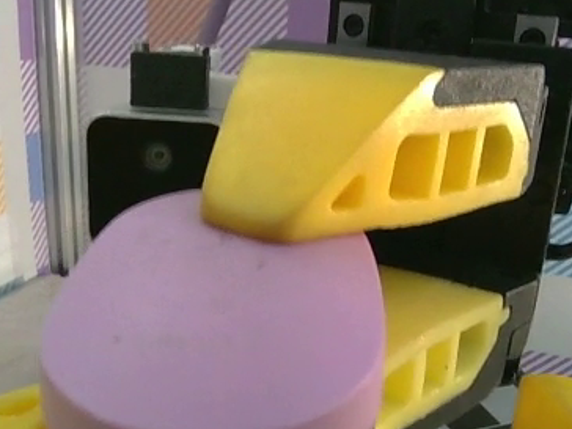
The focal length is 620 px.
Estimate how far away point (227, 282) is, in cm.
7.3
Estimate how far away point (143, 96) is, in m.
0.179
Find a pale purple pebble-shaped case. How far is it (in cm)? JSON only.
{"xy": [212, 357], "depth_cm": 6.3}
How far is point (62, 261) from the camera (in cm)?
80.6
